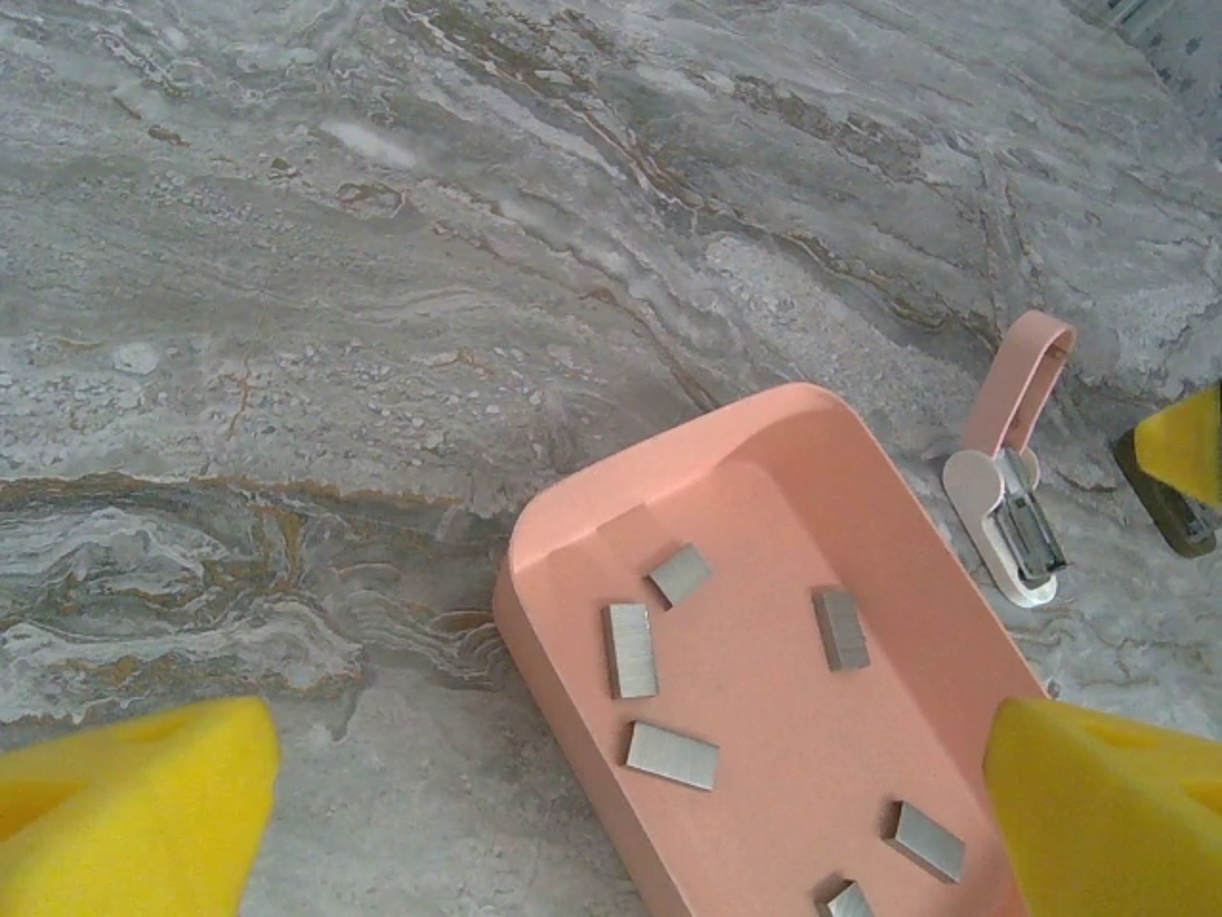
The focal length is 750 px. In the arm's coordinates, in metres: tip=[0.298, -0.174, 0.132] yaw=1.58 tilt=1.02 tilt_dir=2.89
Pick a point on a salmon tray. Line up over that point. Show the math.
Salmon tray: at (659, 478)
Going straight down, the gripper lands at: (450, 811)
Offset right in the picture ≈ 0.054 m
Offset up in the picture ≈ 0.101 m
Picture right, in the arm's axes = (cos(yaw), sin(yaw)) = (cos(1.58), sin(1.58)) = (-0.009, 1.000)
Picture up, in the arm's axes = (-sin(yaw), cos(yaw)) = (-1.000, -0.009)
Move = offset right × picture right + offset up × picture up = 0.054 × (-0.009, 1.000) + 0.101 × (-1.000, -0.009) = (-0.101, 0.053) m
Goal = tip + move = (0.298, -0.174) + (-0.101, 0.053) = (0.197, -0.121) m
Distance to move = √((-0.101)² + 0.053²) = 0.114 m
Lined up to begin with (within 0.02 m)? 0.114 ≥ 0.02, so no
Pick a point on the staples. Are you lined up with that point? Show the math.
Staples: at (632, 650)
Going straight down, the gripper lands at: (450, 811)
Offset right in the picture ≈ 0.046 m
Offset up in the picture ≈ 0.044 m
Picture right, in the arm's axes = (cos(yaw), sin(yaw)) = (cos(1.58), sin(1.58)) = (-0.009, 1.000)
Picture up, in the arm's axes = (-sin(yaw), cos(yaw)) = (-1.000, -0.009)
Move = offset right × picture right + offset up × picture up = 0.046 × (-0.009, 1.000) + 0.044 × (-1.000, -0.009) = (-0.044, 0.046) m
Goal = tip + move = (0.298, -0.174) + (-0.044, 0.046) = (0.254, -0.128) m
Distance to move = √((-0.044)² + 0.046²) = 0.064 m
Lined up (within 0.02 m)? 0.064 ≥ 0.02, so no
